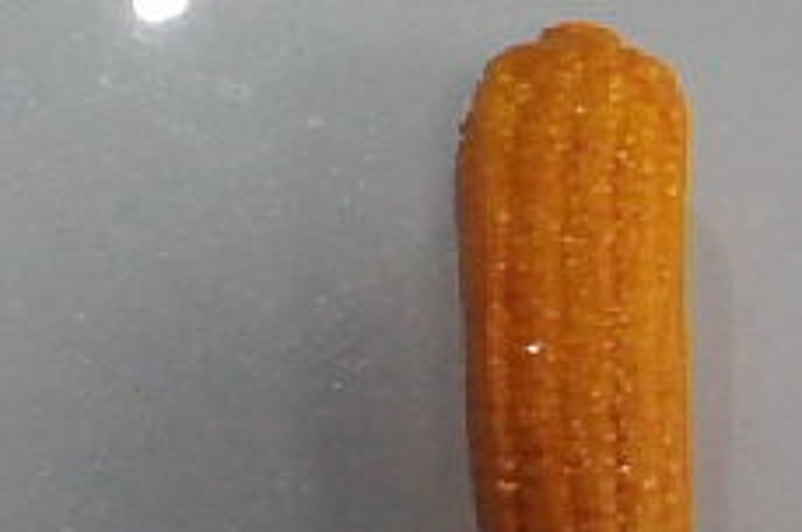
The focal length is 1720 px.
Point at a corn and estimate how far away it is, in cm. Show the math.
Location: (576, 131)
Edge pixels: (466, 390), (687, 386)
Size in pixels = √((687 - 466)² + (390 - 386)²) = 221 px
True size ≈ 4.0 cm
Distance from the camera = focal length × true size / size in pixels = 1720 × 4.0 / 221 = 31.1 cm
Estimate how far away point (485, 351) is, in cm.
31.7
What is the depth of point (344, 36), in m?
0.389
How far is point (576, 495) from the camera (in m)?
0.305
